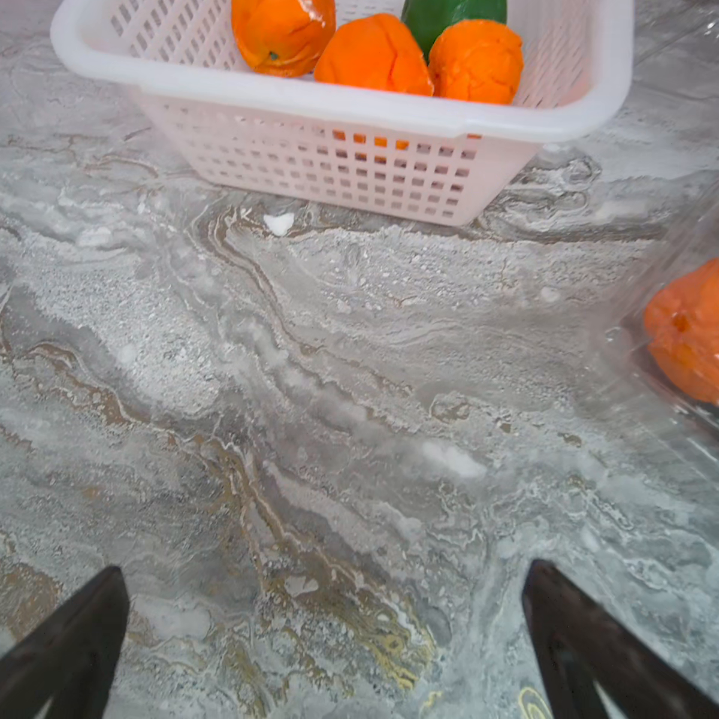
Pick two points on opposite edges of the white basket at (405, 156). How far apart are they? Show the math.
True span ~ 21.9 cm
Edge pixels: (145, 112), (614, 112)
Apparent span = 614 - 145 = 469 px
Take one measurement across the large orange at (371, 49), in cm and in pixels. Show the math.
True span ~ 5.5 cm
Edge pixels: (327, 44), (422, 56)
Apparent span = sqrt((422 - 327)**2 + (56 - 44)**2) = 96 px
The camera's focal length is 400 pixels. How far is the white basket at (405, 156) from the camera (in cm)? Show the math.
Distance = focal length * true span / apparent span = 400 * 21.9 / 469 = 18.7 cm
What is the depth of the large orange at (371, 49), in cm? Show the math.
Distance = focal length * true span / apparent span = 400 * 5.5 / 96 = 22.9 cm
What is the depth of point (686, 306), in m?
0.194
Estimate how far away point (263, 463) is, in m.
0.216
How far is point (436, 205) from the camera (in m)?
0.236
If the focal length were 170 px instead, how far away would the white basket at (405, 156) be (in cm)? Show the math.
Distance = focal length * true span / apparent span = 170 * 21.9 / 469 = 7.9 cm
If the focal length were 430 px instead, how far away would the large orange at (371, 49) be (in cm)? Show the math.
Distance = focal length * true span / apparent span = 430 * 5.5 / 96 = 24.6 cm
